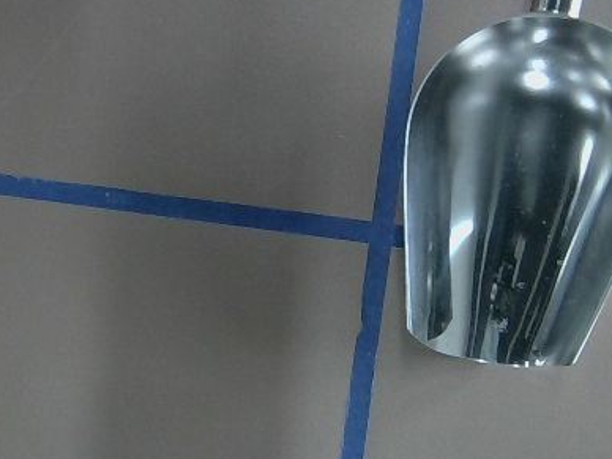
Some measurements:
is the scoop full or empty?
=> it looks empty
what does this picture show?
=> a shiny metal scoop lies on a greyish-brown surface marked with crossing blue lines.
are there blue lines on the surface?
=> yes, blue lines cross on the surface.
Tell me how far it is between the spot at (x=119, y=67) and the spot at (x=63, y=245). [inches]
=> Roughly 3.4 inches.
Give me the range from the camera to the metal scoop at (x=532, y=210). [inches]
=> Roughly 11.5 inches.
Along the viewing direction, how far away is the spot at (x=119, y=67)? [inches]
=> Roughly 13.1 inches.
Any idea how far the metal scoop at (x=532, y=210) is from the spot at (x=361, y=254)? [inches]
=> Roughly 3.0 inches.
